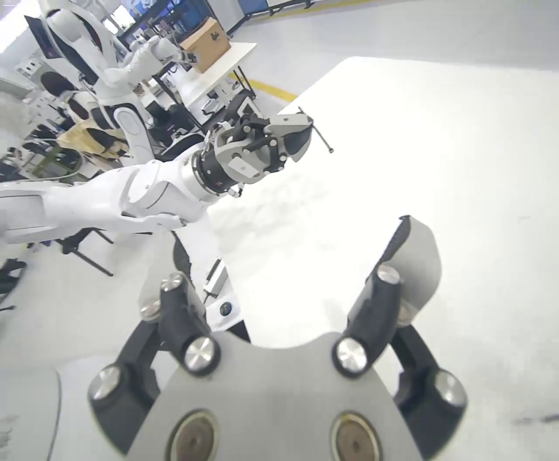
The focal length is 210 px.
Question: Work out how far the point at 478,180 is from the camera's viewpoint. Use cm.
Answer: Maybe 25.8cm.

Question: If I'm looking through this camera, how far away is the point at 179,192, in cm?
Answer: Close to 29.0cm.

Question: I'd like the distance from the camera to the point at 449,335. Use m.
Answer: Roughly 0.200m.

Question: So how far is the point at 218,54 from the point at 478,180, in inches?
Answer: 69.9in or so.

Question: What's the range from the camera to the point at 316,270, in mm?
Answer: Estimated at 296mm.

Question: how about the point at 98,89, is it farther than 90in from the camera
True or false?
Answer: false

